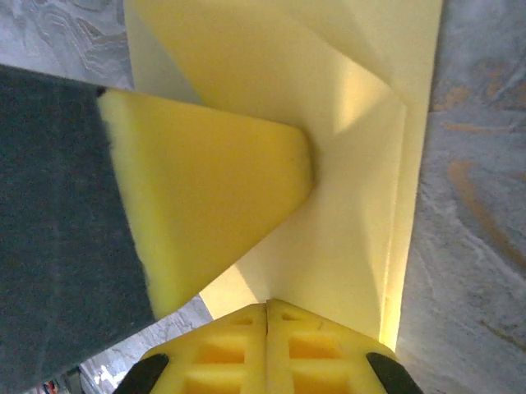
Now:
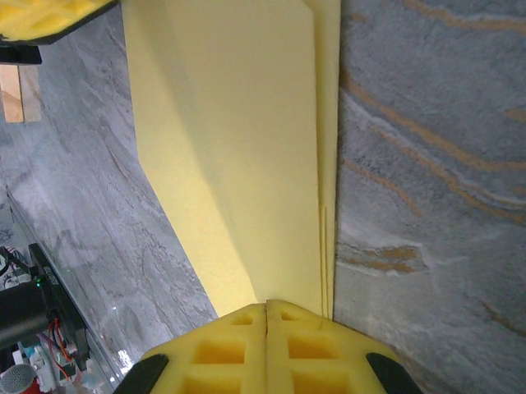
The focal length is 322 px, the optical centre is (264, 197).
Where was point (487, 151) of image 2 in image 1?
out of view
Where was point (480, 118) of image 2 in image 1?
out of view
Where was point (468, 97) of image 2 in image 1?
out of view
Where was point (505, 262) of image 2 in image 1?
out of view
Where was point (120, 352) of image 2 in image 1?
out of view
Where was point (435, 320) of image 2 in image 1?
out of view
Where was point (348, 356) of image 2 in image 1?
on the gripper
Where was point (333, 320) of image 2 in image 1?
moved
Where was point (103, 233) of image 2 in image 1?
hidden
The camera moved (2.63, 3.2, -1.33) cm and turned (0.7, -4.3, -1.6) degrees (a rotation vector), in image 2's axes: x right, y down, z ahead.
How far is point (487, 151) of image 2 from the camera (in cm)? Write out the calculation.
Match in image 1: out of view, so can't triangulate
Depth ≈ 4.9 cm
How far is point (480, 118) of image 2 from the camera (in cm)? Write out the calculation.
Match in image 1: out of view, so can't triangulate
Depth ≈ 4.9 cm
